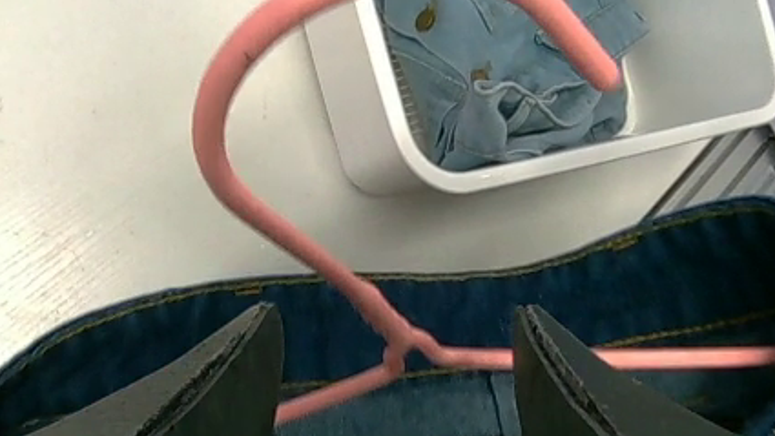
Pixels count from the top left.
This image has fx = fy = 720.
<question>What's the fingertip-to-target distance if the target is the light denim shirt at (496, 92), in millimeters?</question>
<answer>roughly 300 mm</answer>
